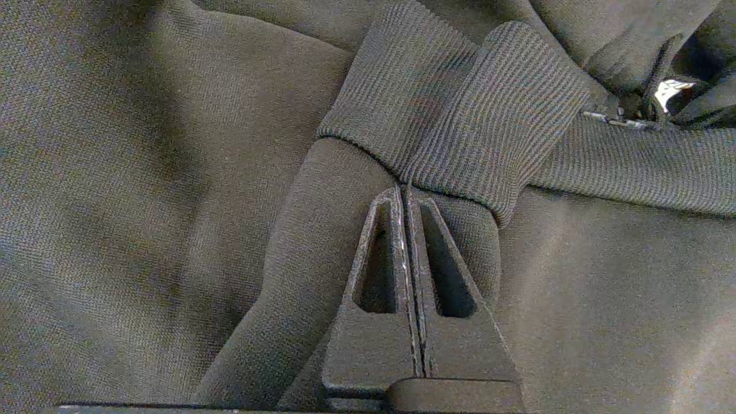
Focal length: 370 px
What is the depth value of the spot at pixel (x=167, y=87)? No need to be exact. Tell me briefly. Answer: Somewhere near 5 inches.
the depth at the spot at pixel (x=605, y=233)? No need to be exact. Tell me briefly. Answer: Roughly 6 inches from the viewpoint.
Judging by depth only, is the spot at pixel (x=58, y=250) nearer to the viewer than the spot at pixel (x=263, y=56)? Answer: Yes
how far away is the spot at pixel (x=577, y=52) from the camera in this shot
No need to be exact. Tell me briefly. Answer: About 7 inches.
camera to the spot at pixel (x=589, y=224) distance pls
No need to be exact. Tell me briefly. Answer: 6 inches from the camera.
